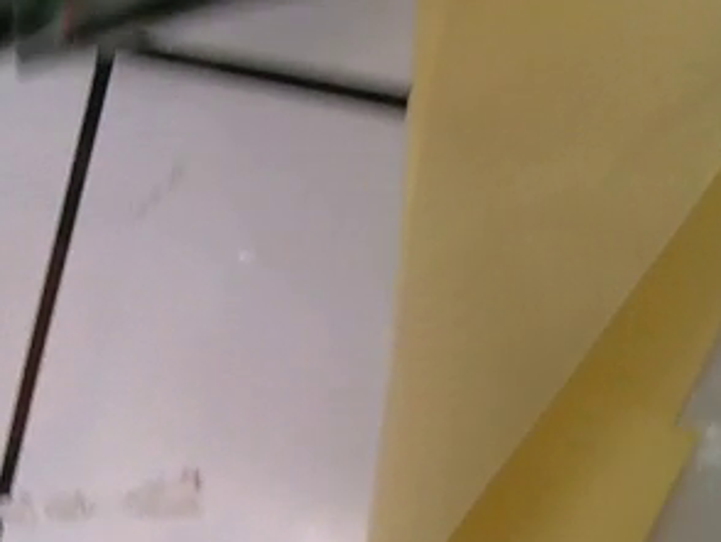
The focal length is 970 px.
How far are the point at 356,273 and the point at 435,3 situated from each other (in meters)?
0.04

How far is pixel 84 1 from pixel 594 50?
78mm

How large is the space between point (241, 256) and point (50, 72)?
0.05m

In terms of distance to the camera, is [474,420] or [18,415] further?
[18,415]

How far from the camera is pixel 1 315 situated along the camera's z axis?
176mm

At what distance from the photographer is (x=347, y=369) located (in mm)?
148

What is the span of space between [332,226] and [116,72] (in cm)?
5.0

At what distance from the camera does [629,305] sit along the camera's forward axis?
133mm

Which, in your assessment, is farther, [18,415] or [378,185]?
[18,415]

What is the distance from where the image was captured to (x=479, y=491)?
137 millimetres

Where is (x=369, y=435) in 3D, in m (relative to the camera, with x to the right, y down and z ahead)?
(0.001, 0.025, 0.145)

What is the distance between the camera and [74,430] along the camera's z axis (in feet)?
0.55

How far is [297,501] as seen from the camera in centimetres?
14.9

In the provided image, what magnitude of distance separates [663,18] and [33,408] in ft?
0.40

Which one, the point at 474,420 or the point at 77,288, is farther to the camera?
the point at 77,288

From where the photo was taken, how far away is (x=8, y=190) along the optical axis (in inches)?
7.02

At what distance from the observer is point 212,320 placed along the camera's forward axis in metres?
0.16

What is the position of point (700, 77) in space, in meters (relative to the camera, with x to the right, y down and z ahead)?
(0.044, -0.025, 0.133)

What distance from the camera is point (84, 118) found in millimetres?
173

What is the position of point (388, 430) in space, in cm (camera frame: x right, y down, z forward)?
(0.4, 2.4, 14.4)

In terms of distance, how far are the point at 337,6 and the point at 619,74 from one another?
45 mm
